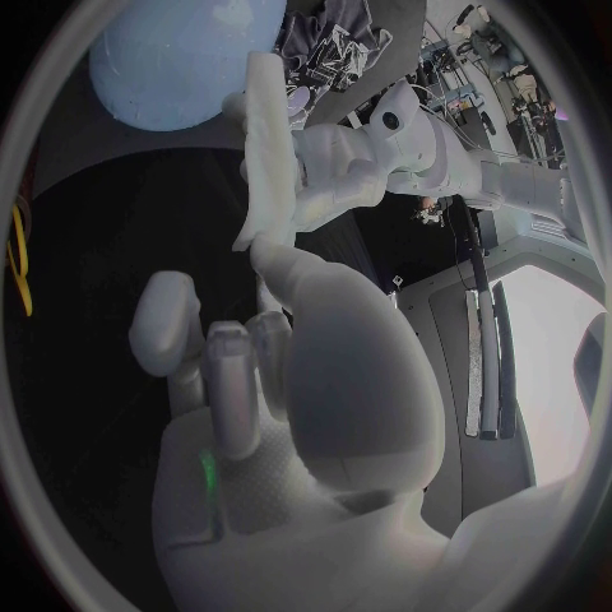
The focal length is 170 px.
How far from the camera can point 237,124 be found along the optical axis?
1.014ft

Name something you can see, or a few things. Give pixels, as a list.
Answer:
- mask [268,153]
